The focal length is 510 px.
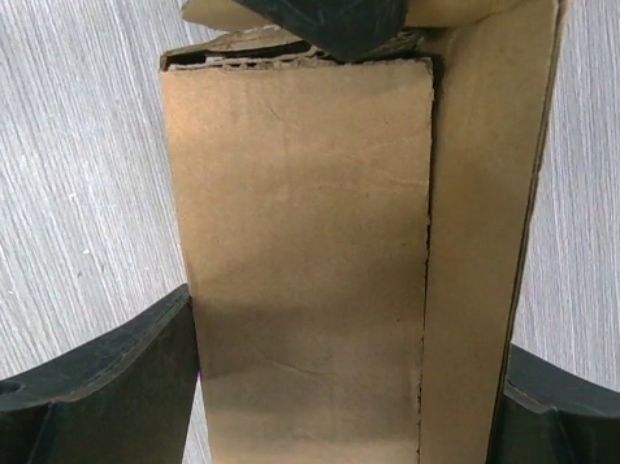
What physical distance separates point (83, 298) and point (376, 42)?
0.283 m

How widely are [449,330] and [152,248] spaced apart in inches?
9.52

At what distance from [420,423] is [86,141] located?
9.70 inches

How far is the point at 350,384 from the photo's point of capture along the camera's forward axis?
0.132 metres

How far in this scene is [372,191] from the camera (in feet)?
0.372

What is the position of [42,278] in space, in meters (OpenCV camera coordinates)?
(-0.160, 0.028, 0.305)

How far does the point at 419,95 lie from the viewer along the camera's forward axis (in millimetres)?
105

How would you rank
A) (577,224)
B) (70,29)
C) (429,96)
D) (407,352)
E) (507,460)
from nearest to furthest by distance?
(507,460)
(429,96)
(407,352)
(70,29)
(577,224)

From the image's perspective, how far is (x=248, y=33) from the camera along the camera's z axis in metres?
0.111

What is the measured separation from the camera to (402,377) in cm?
12.9

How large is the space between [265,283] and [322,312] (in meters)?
0.016

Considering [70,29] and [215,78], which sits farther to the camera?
[70,29]

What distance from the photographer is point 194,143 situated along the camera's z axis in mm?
113

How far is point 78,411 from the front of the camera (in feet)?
0.229

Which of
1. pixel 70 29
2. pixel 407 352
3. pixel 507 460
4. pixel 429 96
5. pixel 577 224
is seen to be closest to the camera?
pixel 507 460

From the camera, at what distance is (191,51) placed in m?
0.111

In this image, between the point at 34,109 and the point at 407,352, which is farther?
the point at 34,109

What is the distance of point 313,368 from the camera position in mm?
131

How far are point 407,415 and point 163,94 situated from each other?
99 millimetres

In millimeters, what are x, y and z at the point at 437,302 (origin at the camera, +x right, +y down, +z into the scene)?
(28, 16, 112)

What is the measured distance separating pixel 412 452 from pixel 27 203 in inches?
10.17

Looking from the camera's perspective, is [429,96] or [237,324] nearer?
[429,96]

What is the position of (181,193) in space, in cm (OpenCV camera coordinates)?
(-3.0, -0.9, 11.7)
